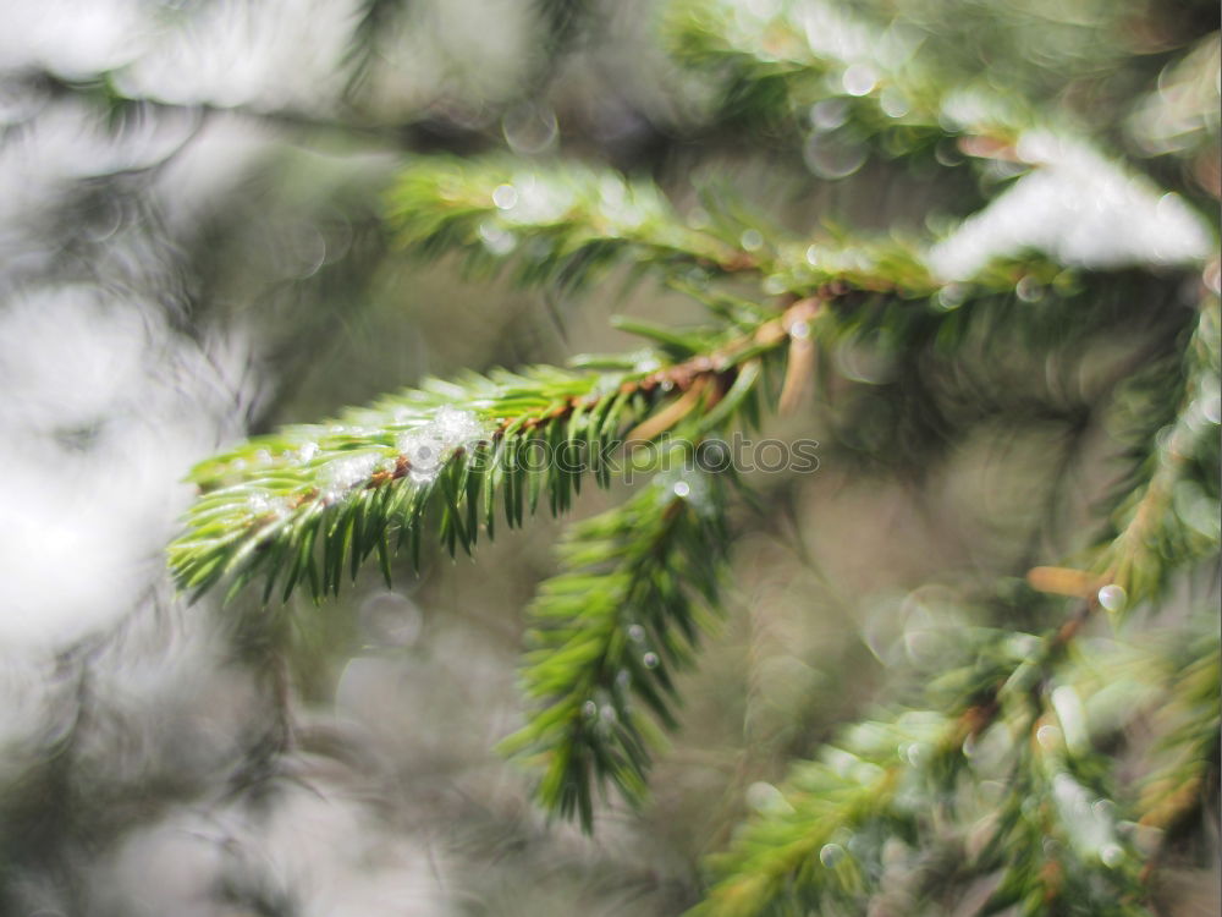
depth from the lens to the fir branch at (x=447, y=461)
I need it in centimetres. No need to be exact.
It's roughly 17 centimetres from the lens.

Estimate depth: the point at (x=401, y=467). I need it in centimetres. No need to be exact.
I'd say 17 centimetres.

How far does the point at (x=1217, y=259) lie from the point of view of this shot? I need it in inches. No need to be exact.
Estimated at 9 inches.

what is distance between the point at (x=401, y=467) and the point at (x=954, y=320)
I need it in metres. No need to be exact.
0.11 metres or so.

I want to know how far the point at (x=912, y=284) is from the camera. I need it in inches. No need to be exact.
I'd say 8 inches.

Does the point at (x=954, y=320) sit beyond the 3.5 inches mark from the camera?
yes

